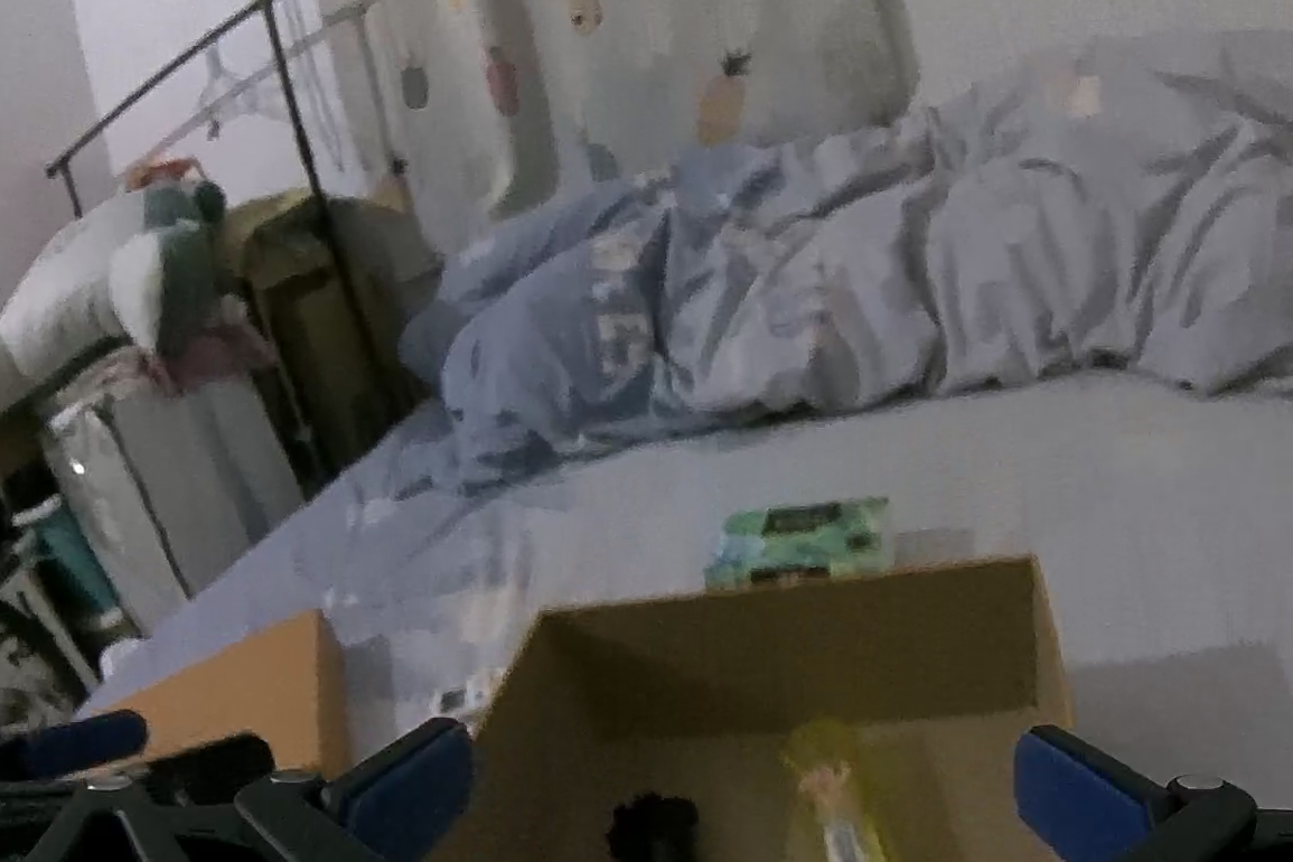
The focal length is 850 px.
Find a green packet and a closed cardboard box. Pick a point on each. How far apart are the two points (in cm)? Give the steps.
Green packet: at (805, 539), depth ≈ 62.1 cm
Closed cardboard box: at (262, 685), depth ≈ 63.1 cm
Difference in the image plane ≈ 47.4 cm
Depth difference = 63.1 - 62.1 = 1.0 cm
Total distance = √(difference in the image plane² + depth difference²) = √(47.4² + 1.0²) = 47.4 cm
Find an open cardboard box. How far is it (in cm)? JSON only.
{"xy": [978, 640], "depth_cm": 46.1}
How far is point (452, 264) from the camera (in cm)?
147.5
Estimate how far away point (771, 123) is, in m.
1.304
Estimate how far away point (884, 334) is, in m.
0.906
